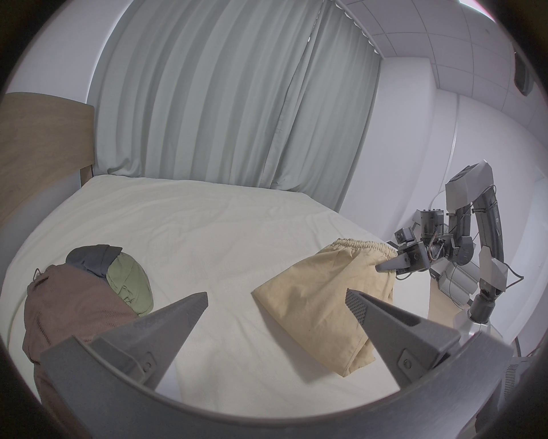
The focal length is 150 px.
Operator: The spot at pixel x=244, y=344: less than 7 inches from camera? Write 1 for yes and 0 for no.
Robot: 0
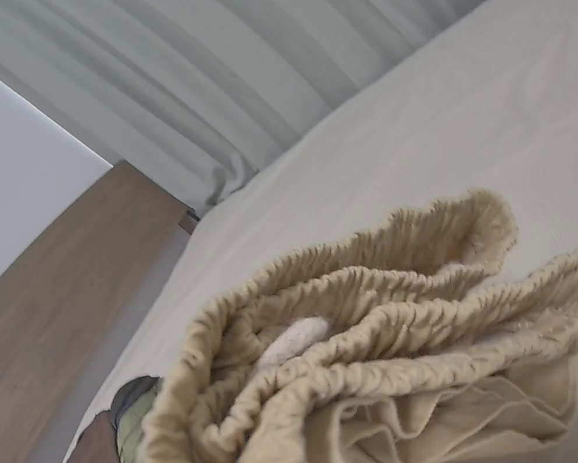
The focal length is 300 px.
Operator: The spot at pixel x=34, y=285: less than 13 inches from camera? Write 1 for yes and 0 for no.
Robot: 0
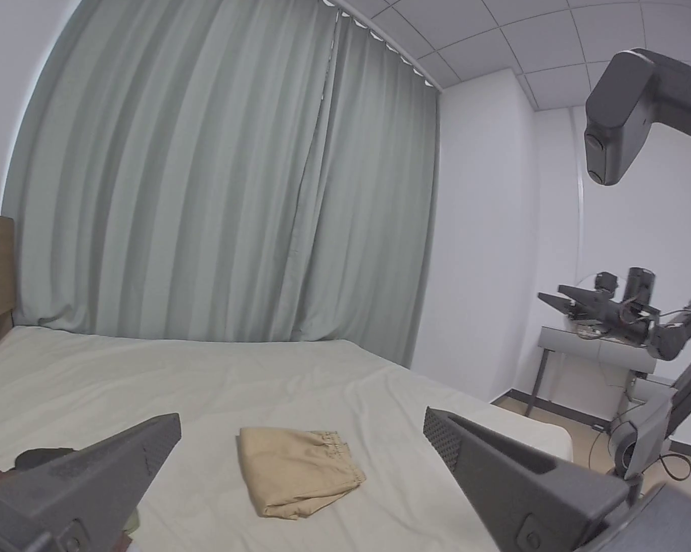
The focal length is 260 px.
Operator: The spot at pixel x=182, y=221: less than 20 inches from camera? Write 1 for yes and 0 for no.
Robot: 0
